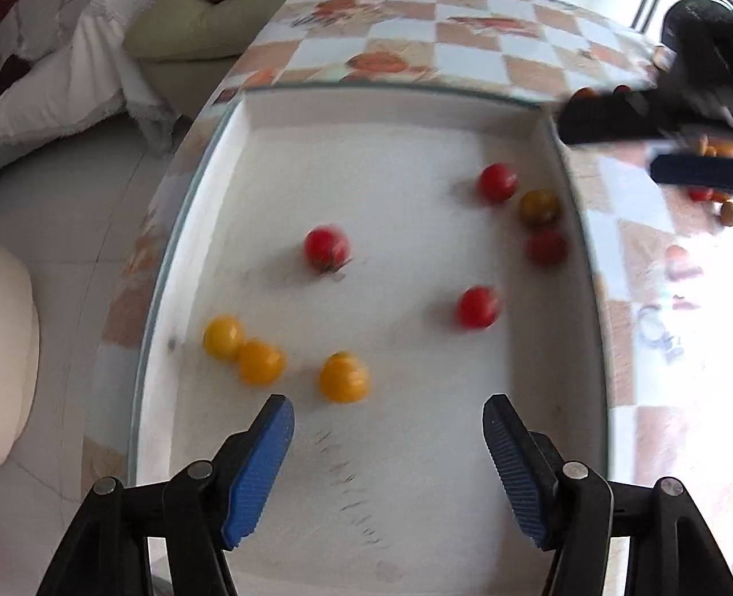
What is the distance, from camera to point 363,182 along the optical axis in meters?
0.204

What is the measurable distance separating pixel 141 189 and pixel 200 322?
1.108m

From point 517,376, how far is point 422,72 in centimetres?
25.1

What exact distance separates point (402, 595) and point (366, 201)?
0.211m

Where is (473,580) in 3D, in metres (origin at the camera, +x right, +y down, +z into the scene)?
(0.049, 0.135, 0.122)

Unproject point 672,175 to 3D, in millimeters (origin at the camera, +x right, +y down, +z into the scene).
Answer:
(146, -62, 114)

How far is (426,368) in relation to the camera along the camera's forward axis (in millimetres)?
161

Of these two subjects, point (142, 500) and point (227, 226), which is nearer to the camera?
point (142, 500)

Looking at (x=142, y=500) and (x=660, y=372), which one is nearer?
(x=142, y=500)

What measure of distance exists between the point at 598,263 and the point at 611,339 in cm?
4.9

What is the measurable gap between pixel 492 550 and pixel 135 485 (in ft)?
0.556

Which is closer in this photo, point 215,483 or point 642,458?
point 215,483

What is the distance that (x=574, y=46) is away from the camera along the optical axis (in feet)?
0.931

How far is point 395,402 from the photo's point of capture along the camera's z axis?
15.6cm

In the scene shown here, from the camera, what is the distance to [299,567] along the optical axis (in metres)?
0.129

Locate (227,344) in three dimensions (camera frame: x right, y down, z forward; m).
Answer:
(-0.067, 0.022, 0.159)

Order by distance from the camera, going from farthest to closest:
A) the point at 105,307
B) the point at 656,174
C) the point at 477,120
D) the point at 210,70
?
the point at 105,307
the point at 210,70
the point at 477,120
the point at 656,174

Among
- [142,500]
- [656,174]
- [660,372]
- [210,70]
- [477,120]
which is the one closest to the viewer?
[142,500]

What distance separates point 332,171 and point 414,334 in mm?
114

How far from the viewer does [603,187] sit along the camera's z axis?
20.4 centimetres

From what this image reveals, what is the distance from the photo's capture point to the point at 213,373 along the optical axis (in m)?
0.166

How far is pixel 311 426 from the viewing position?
15.4 cm

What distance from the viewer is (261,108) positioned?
215 millimetres
